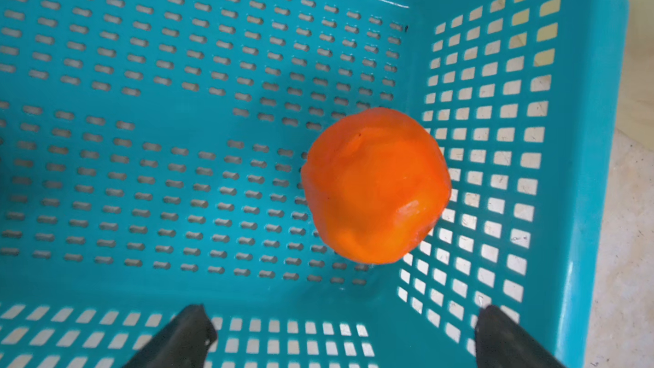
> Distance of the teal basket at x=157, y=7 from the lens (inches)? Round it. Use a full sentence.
The camera is separated from the teal basket by 7 inches.
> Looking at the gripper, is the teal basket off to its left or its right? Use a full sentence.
To reach the teal basket, the hand has to go left.
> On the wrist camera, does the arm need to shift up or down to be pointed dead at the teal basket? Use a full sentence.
To aim directly at the teal basket, the end effector must shift, in its own camera frame, up.
